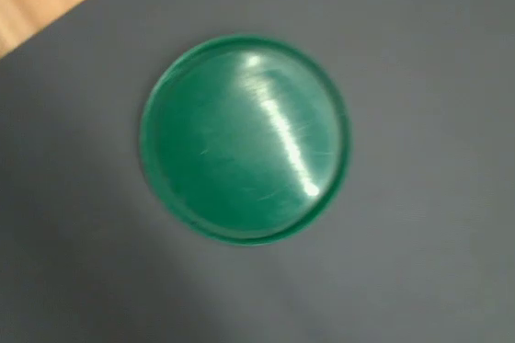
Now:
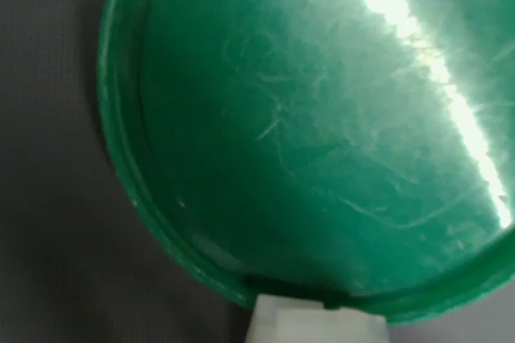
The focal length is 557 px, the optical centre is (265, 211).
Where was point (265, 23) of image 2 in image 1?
[207, 108]
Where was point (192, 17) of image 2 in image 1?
[179, 103]
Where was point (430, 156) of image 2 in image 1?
[272, 168]
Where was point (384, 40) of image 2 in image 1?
[254, 116]
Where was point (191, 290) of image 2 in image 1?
[163, 224]
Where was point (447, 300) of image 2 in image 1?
[279, 235]
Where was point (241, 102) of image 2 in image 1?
[195, 137]
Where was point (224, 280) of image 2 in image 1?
[179, 216]
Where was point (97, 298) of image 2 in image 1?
[119, 223]
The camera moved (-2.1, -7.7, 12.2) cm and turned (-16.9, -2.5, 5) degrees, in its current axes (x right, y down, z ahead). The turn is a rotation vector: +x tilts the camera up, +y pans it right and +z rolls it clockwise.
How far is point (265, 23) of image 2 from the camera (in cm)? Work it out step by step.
Match in image 1: (207, 108)
Lens distortion: small
Without the rotation = (207, 108) rotated by (16.9, 2.5, -5) degrees = (209, -71)
Shift in y = -71 - 23 = -94 px
Pixels from centre = -71 - 211 = -282 px
Depth = (focal length × move down - pixels from centre × move ahead) / shift = (557 × (-7.7) - (-282) × 12.2) / (-94) = (-4288.9 - (-3440.4)) / (-94) = -848.5 / (-94) = 9.0 cm
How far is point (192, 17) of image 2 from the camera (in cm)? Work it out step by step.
Match in image 1: (179, 103)
Lens distortion: small
Without the rotation = (179, 103) rotated by (16.9, 2.5, -5) degrees = (178, -74)
Shift in y = -74 - 17 = -91 px
Pixels from centre = -74 - 211 = -285 px
Depth = (focal length × move down - pixels from centre × move ahead) / shift = (557 × (-7.7) - (-285) × 12.2) / (-91) = (-4288.9 - (-3477)) / (-91) = -811.9 / (-91) = 8.9 cm
